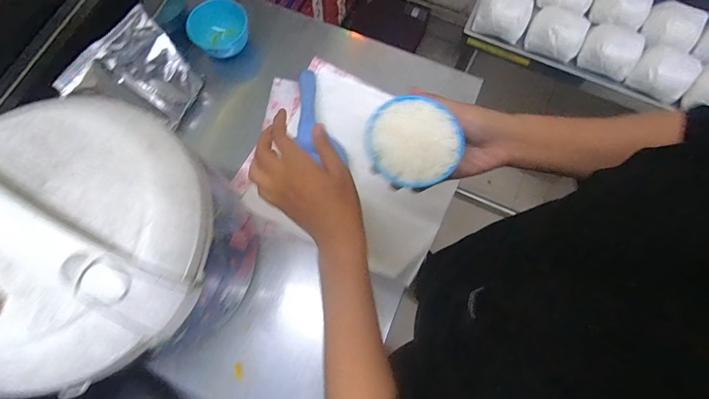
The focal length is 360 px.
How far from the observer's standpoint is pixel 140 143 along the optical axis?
0.311 metres

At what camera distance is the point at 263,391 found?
0.483 meters

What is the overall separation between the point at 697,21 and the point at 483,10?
325 mm

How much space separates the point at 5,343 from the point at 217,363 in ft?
0.811

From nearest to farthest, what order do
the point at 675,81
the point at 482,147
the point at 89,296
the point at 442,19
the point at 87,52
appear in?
the point at 89,296, the point at 482,147, the point at 87,52, the point at 675,81, the point at 442,19

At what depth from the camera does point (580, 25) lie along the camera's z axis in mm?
570

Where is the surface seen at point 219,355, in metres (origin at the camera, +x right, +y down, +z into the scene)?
(-0.176, 0.203, 0.473)

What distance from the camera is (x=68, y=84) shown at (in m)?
0.439

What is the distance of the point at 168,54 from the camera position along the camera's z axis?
0.519 metres

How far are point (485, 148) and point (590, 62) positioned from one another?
1.183 feet

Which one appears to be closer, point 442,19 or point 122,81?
point 122,81

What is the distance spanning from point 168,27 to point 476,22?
0.507m

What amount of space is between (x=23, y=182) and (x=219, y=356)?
297 mm

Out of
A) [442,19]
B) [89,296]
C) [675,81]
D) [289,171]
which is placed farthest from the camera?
[442,19]

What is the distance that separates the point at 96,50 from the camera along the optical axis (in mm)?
456

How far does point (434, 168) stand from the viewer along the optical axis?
13.42 inches

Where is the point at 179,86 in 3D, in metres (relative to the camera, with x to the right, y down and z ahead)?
(-0.260, -0.168, 0.541)

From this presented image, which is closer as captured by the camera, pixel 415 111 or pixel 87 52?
pixel 415 111

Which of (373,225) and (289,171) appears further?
(373,225)

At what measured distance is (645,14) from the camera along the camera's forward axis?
57.3 centimetres

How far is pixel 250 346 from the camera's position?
0.486 meters

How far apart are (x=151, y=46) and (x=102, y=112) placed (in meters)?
0.227

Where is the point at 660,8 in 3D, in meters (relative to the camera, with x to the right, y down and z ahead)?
(0.484, -0.302, 0.574)
